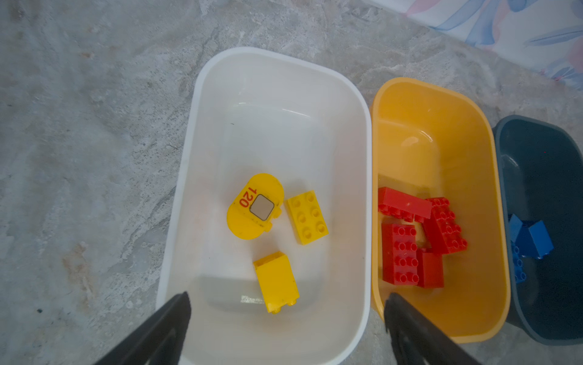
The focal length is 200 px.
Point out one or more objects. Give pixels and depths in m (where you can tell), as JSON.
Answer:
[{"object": "red legos", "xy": [401, 253], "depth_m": 0.237}, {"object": "yellow-orange tub", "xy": [442, 126], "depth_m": 0.273}, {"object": "blue legos", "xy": [533, 240]}, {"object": "teal tub", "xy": [543, 163]}, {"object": "white tub", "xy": [267, 142], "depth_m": 0.238}]

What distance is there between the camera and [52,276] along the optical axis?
0.579 ft

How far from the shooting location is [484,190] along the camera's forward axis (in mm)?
239

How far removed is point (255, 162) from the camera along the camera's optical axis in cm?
23.2

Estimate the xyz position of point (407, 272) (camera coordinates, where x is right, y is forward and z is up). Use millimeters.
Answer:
(141, 237, -93)

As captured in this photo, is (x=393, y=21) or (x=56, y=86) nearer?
(x=56, y=86)

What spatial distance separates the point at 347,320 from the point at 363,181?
0.117 m

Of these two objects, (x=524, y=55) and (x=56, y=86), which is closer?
(x=56, y=86)

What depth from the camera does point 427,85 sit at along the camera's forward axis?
22.7cm

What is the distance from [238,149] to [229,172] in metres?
0.027

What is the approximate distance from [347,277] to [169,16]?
1.097ft

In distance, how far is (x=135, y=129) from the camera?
0.691 ft

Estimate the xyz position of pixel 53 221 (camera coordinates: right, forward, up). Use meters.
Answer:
(-0.210, 0.183, -0.029)

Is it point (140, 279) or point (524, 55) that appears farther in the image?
point (524, 55)

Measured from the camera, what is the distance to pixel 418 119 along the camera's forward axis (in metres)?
0.276

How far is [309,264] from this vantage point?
0.228 meters

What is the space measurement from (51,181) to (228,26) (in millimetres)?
240

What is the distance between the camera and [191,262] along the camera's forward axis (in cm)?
19.1
